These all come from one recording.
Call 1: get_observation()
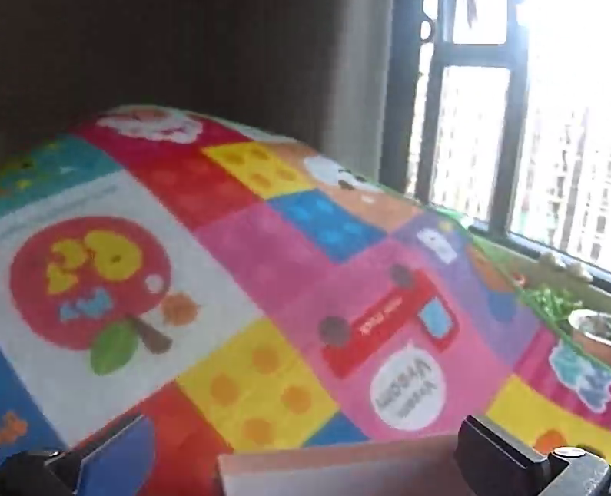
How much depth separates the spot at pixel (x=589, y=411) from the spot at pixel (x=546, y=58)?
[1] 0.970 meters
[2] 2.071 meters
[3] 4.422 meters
2
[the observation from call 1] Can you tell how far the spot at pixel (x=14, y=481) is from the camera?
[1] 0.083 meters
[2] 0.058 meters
1
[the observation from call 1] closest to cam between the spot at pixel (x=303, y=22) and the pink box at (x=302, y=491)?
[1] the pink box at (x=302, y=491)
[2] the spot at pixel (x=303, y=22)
1
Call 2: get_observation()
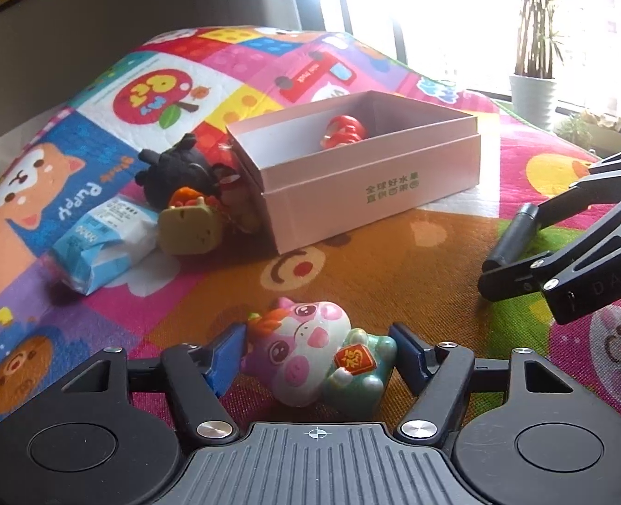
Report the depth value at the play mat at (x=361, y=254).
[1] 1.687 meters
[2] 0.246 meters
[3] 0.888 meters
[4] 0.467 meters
2
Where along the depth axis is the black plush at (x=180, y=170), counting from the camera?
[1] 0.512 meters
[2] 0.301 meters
2
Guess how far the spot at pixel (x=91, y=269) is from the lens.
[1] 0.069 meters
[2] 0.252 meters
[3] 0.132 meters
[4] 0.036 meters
2
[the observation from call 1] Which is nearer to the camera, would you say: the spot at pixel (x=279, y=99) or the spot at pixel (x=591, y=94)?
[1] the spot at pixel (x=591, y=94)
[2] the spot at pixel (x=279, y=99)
2
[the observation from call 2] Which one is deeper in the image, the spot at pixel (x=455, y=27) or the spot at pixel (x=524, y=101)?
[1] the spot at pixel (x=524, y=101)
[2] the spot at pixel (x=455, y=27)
2
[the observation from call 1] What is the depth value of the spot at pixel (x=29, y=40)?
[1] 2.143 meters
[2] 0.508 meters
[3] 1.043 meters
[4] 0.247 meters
3
